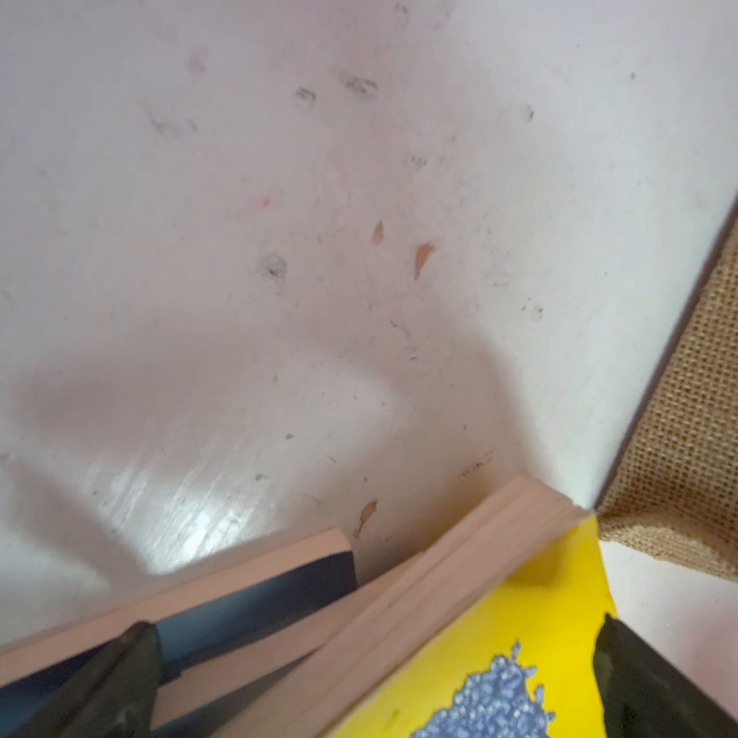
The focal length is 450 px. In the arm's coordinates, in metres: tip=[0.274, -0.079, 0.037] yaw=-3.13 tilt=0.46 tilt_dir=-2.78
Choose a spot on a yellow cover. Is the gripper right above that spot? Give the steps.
Yellow cover: at (471, 690)
Going straight down, the gripper lands at: (337, 584)
Error right in the picture ≈ 0.020 m
Error up in the picture ≈ -0.012 m
Picture right, in the arm's axes = (cos(yaw), sin(yaw)) = (cos(-3.13), sin(-3.13)) = (-1.000, -0.012)
Picture up, in the arm's axes = (-sin(yaw), cos(yaw)) = (0.012, -1.000)
Move = error right · picture right + error up · picture up = 0.020 · (-1.000, -0.012) + (-0.012) · (0.012, -1.000) = (-0.020, 0.012) m
Goal = tip + move = (0.274, -0.079) + (-0.020, 0.012) = (0.254, -0.067) m
Length of the move = √((-0.020)² + 0.012²) = 0.023 m
Lined up (within 0.02 m)? 0.023 ≥ 0.02, so no
